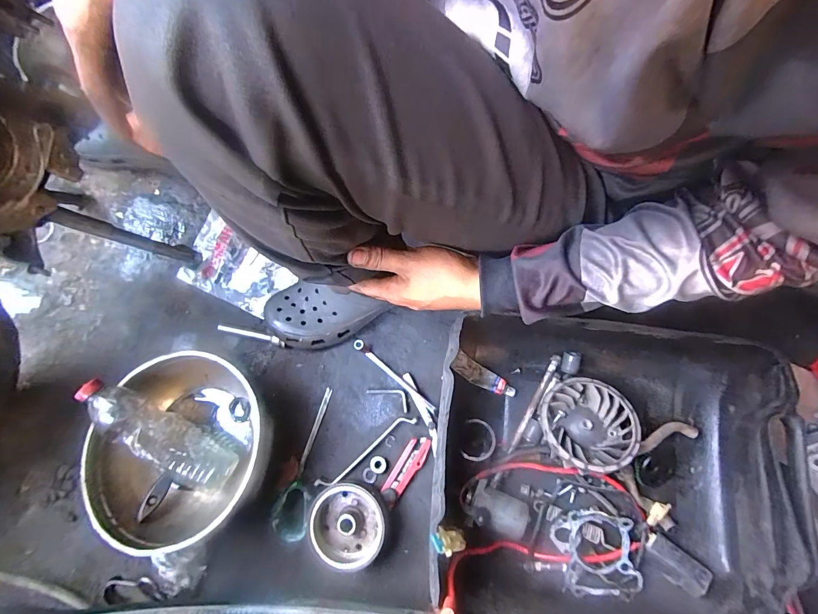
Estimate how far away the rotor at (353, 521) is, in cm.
54.2
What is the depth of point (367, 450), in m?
0.582
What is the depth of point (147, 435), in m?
0.508
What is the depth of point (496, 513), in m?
0.496
